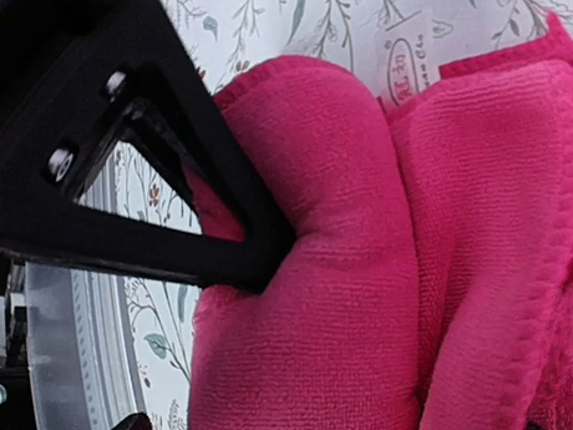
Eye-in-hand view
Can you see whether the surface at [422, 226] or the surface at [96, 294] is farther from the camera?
surface at [96, 294]
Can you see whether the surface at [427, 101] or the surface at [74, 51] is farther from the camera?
surface at [427, 101]
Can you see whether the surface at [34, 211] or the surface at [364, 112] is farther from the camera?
surface at [364, 112]
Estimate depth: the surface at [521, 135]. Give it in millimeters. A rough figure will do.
87
